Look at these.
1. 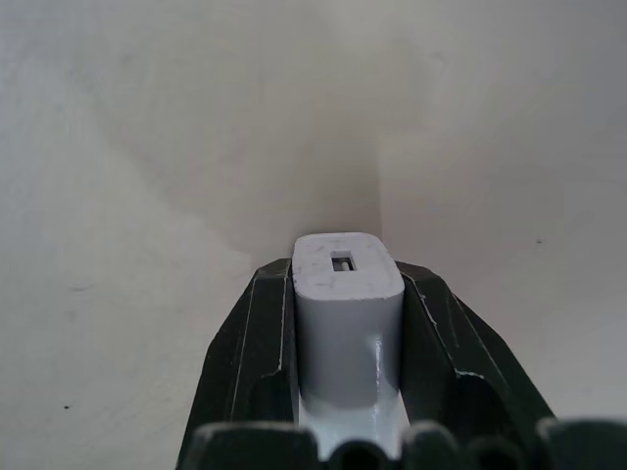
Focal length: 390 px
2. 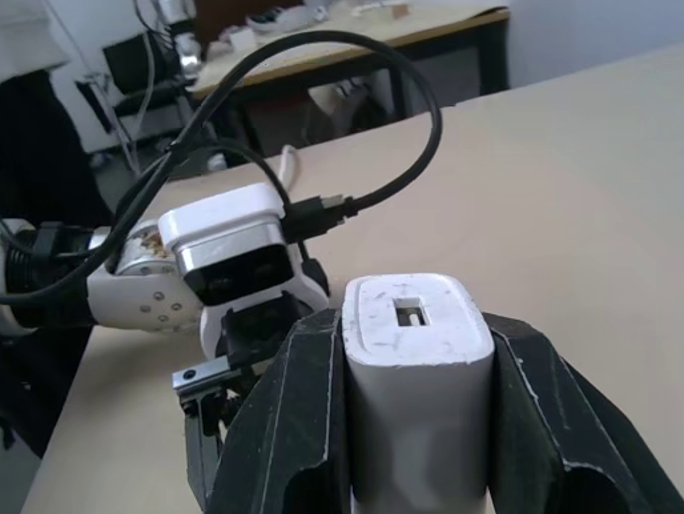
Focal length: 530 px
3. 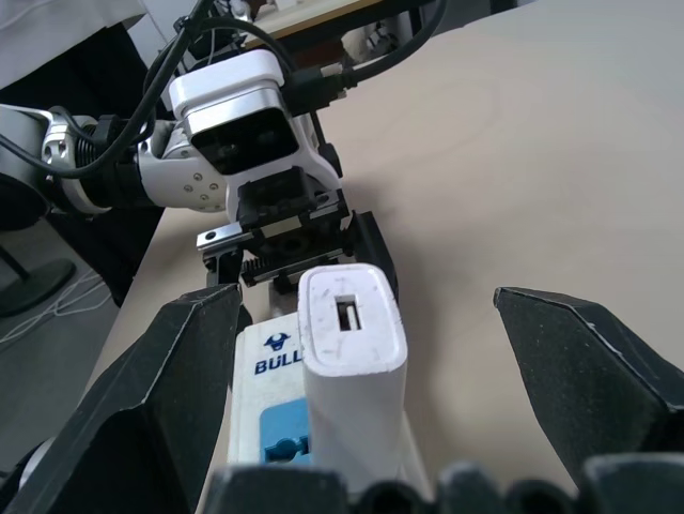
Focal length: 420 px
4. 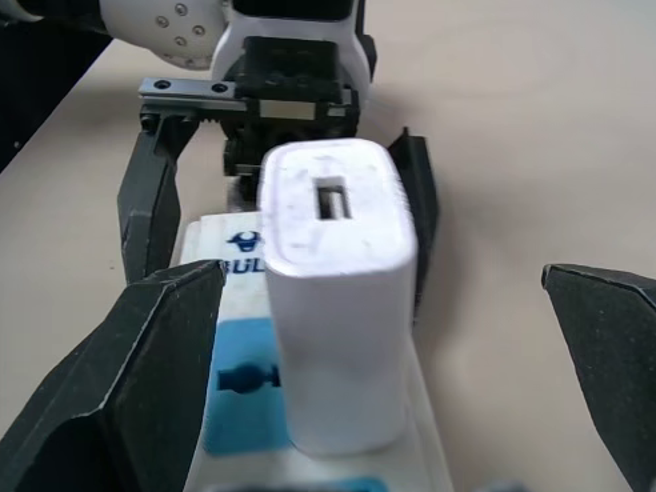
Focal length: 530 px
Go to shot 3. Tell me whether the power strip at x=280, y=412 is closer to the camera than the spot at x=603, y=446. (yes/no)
No
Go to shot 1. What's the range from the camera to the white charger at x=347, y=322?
Looks like 7.5cm.
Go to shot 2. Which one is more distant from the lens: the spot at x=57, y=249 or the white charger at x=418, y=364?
The more distant is the spot at x=57, y=249.
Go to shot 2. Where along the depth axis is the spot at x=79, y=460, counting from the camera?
Approximately 29.2cm.
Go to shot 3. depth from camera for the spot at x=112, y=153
The depth is 20.6cm.
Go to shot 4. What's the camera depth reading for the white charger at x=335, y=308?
It's 8.9cm away.
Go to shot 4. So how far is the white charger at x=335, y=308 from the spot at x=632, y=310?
Just about 4.5cm.
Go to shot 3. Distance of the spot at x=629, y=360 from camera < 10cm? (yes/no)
Yes
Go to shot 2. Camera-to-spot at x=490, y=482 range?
The camera is 7.7cm from the spot at x=490, y=482.
